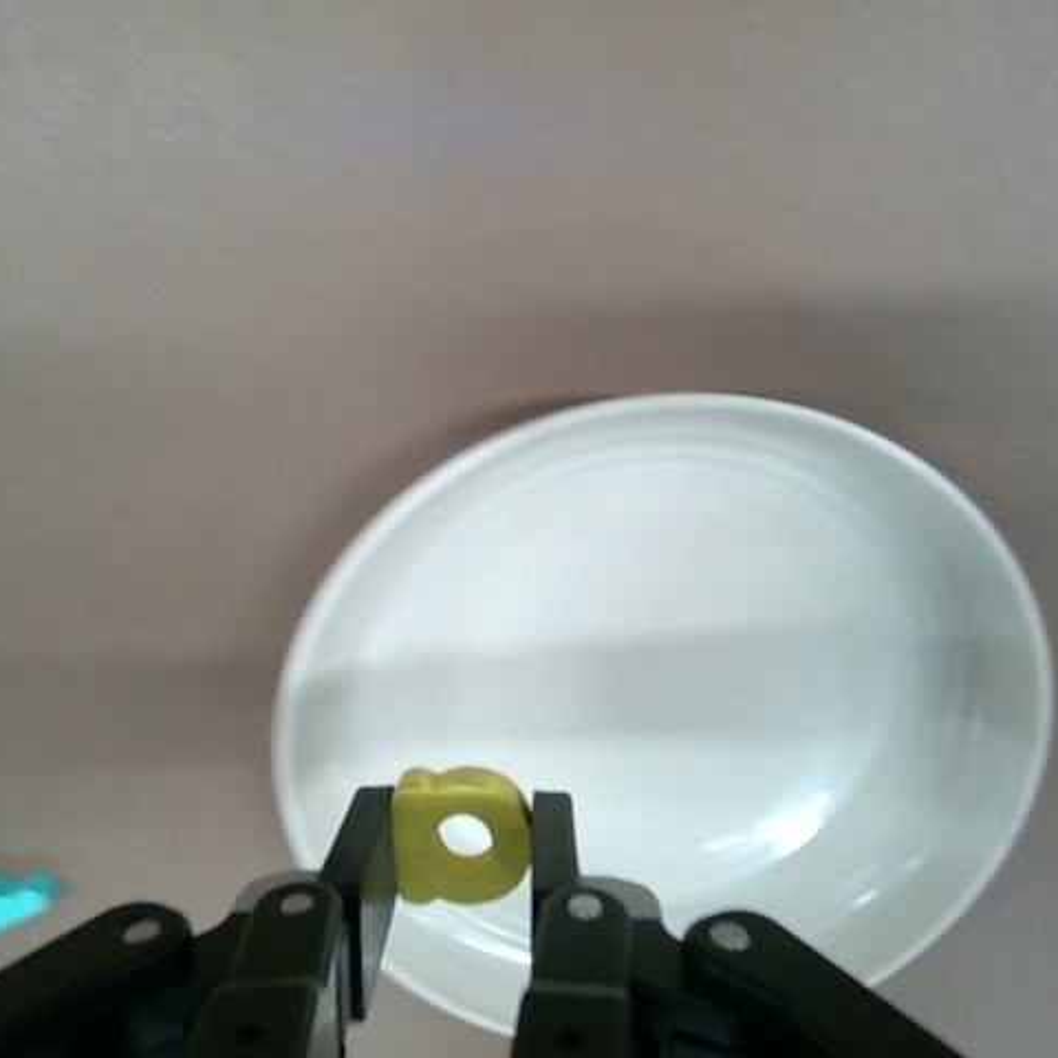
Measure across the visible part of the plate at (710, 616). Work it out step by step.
Actual span ≈ 18.7 cm
Opposite edges: (320, 586), (1047, 739)
Apparent span = sqrt((1047 - 320)^2 + (739 - 586)^2) = 743 px
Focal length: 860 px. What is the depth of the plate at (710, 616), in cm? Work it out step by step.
Depth = focal length * actual span / apparent span = 860 * 18.7 / 743 = 21.6 cm
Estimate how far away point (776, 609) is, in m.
0.226
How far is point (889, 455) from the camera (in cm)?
19.0
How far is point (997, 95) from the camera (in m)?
0.189
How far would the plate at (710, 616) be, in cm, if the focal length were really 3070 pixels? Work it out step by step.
Depth = focal length * actual span / apparent span = 3070 * 18.7 / 743 = 77.3 cm
